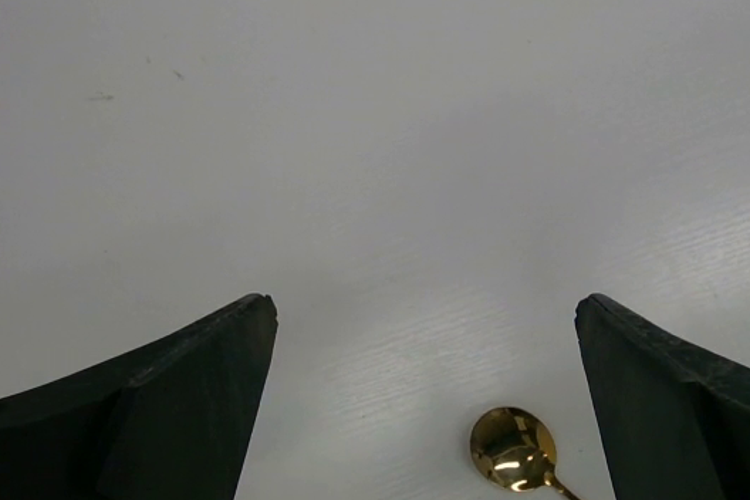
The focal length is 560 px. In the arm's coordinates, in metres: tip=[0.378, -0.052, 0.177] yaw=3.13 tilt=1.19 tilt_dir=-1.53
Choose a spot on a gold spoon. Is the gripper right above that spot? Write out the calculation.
Gold spoon: pixel (513, 446)
Going straight down, the gripper lands at: (473, 359)
Error right in the image ≈ 0.021 m
Error up in the image ≈ -0.045 m
Image right, in the arm's axes = (cos(yaw), sin(yaw)) = (cos(3.13), sin(3.13)) = (-1.000, 0.012)
Image up, in the arm's axes = (-sin(yaw), cos(yaw)) = (-0.012, -1.000)
Move = error right · image right + error up · image up = 0.021 · (-1.000, 0.012) + (-0.045) · (-0.012, -1.000) = (-0.020, 0.045) m
Goal = tip + move = (0.378, -0.052) + (-0.020, 0.045) = (0.358, -0.007) m
Length of the move = √((-0.020)² + 0.045²) = 0.049 m
Lined up (within 0.02 m)? 0.049 ≥ 0.02, so no
